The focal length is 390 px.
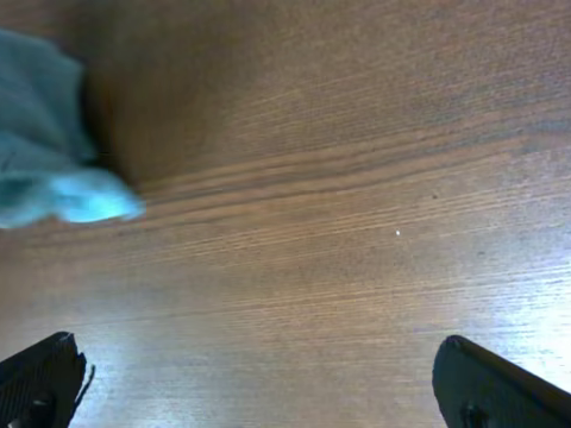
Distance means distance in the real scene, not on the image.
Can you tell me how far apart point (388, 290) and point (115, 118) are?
0.764 ft

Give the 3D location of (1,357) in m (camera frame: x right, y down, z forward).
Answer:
(-0.269, 0.136, 0.344)

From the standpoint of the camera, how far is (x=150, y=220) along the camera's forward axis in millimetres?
289

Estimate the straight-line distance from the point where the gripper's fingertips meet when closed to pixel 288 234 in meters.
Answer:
0.173

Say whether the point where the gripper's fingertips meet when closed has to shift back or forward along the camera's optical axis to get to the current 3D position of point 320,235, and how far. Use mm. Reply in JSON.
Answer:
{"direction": "forward", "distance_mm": 167}

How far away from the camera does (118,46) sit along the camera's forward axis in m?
0.277

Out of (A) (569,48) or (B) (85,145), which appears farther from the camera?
(B) (85,145)

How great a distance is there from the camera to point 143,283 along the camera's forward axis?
29.8 cm

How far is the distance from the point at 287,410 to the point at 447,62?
257 millimetres

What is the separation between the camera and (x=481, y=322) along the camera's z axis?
9.69 inches

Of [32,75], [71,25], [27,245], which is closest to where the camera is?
[32,75]

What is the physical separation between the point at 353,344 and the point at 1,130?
27.1cm

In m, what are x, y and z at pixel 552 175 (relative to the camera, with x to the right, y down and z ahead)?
(0.150, -0.022, 0.228)

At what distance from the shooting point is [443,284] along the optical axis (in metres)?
0.248

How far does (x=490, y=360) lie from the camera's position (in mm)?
80

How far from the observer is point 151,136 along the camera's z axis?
0.280 m

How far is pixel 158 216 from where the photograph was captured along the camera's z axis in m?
0.287

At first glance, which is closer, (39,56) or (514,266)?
(514,266)

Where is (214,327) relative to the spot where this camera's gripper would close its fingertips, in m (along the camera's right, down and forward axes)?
(-0.046, 0.051, 0.194)

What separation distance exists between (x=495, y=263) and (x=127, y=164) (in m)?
0.260

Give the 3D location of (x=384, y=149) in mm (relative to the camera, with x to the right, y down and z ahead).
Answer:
(61, -40, 245)

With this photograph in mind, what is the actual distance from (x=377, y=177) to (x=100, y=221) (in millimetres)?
214

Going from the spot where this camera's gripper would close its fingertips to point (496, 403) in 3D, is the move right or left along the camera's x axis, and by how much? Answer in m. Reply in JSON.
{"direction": "right", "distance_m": 0.047}

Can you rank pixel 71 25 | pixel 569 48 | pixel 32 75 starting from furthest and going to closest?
1. pixel 71 25
2. pixel 32 75
3. pixel 569 48

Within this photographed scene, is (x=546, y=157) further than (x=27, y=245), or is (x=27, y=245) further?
(x=27, y=245)

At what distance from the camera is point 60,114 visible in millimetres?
271

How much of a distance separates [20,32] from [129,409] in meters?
0.325
